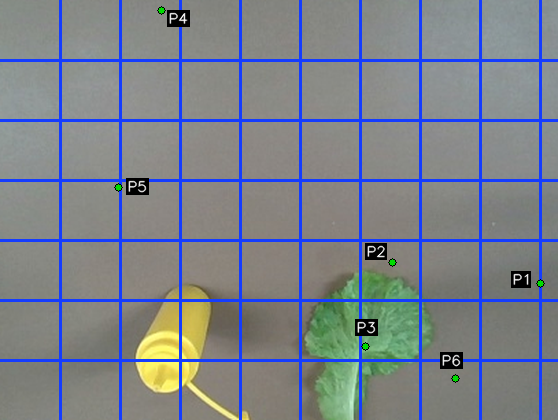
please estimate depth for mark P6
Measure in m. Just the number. 0.549
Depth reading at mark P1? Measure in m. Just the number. 0.538
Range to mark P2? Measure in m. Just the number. 0.527
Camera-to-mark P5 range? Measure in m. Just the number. 0.501
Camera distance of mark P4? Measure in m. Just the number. 0.480
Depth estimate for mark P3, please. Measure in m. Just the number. 0.515
